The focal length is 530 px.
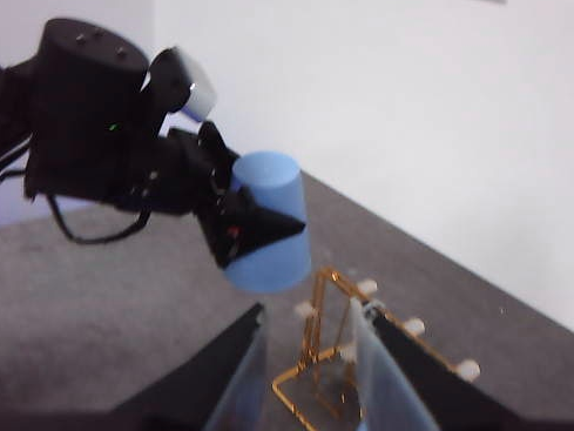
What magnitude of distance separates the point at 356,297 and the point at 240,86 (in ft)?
2.815

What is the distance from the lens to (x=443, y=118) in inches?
36.29

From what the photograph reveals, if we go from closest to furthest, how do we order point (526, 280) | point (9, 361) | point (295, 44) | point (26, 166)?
point (26, 166), point (9, 361), point (526, 280), point (295, 44)

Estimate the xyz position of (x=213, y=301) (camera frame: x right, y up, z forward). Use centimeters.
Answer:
(-11.3, -13.1, 82.0)

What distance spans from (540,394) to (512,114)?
1.389 ft

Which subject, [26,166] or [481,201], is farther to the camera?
[481,201]

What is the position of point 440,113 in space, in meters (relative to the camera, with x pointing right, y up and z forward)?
(0.272, 0.181, 0.923)

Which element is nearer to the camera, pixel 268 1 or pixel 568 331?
pixel 568 331

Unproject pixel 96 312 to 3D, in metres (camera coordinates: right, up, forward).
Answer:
(-0.269, -0.139, 0.775)

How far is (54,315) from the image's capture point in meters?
0.761

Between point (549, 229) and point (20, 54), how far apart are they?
1278mm

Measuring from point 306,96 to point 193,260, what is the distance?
46.7 centimetres

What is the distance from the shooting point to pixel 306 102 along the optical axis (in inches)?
45.83

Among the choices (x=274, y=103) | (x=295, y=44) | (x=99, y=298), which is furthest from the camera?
(x=274, y=103)

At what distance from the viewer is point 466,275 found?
94.7cm

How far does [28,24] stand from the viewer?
132.9 cm

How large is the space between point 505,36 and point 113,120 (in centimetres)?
66.2

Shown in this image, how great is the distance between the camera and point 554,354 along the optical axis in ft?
2.602

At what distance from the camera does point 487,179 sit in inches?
35.10

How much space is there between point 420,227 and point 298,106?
0.391m

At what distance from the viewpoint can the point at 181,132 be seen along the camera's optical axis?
1.383ft

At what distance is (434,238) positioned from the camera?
101.0 cm

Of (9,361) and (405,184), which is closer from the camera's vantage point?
(9,361)
